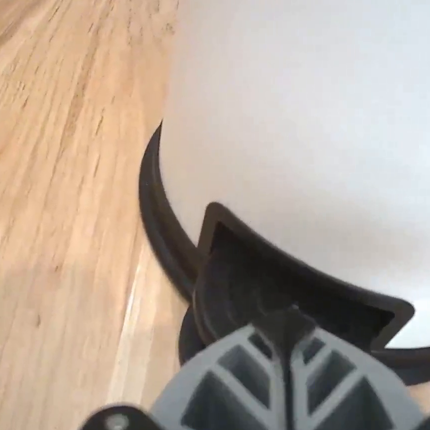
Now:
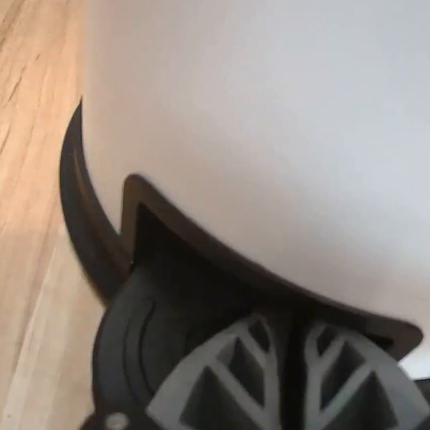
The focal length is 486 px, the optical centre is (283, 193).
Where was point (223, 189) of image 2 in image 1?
[278, 200]
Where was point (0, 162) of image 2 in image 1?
[96, 182]
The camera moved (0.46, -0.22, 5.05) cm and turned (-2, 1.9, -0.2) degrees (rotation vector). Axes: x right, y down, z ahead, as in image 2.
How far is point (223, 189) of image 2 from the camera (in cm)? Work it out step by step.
Same point in image 1: (278, 200)
Lens distortion: small
Without the rotation = (278, 200) rotated by (2, -1.9, 0.2) degrees = (262, 183)
Disparity in x = 262 − 223 = 39 px
Pixels from centre = 262 − 283 = -21 px
Depth = (focal length × move right − pixels from centre × move ahead) / disparity = (486 × 0.46 − (-21) × 5.05) / 39 = (223.56 − (-106.05)) / 39 = 329.61 / 39 = 8.5 cm
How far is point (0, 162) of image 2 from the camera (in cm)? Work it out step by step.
Same point in image 1: (96, 182)
Lens distortion: too large to triangulate
Estimated depth ≈ 14.9 cm
